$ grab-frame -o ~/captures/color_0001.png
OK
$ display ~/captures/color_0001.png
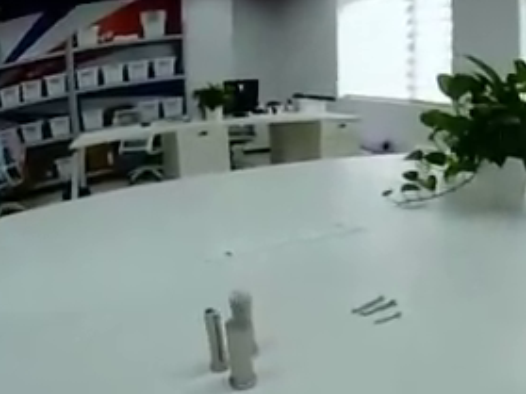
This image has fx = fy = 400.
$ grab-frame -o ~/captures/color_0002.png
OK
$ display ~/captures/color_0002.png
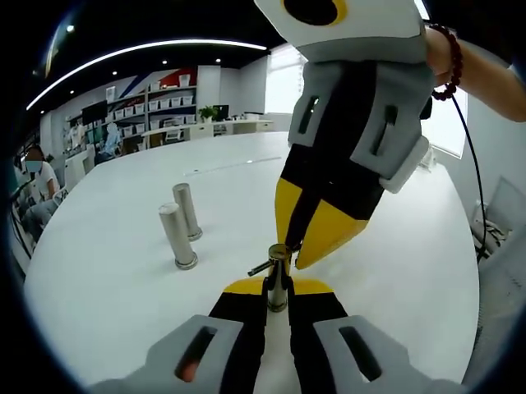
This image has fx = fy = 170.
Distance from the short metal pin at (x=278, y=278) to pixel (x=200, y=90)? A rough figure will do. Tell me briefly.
Roughly 5.5 meters in a straight line.
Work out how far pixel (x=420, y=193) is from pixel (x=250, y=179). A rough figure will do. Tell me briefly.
Roughly 0.5 meters in a straight line.
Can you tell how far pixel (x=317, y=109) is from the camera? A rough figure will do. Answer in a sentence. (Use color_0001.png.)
The camera is 3.9 meters from pixel (x=317, y=109).
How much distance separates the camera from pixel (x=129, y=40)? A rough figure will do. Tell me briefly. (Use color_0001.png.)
Close to 4.8 meters.
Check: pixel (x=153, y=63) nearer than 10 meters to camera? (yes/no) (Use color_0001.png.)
Yes.
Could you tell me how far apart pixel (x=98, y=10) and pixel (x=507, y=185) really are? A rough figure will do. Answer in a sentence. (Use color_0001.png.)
I get 5.5 meters.
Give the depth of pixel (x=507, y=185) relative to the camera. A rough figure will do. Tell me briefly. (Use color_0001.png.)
Around 0.8 meters.
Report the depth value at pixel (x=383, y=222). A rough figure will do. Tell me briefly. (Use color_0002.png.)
0.2 meters from the camera.
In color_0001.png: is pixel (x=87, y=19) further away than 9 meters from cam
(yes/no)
No.
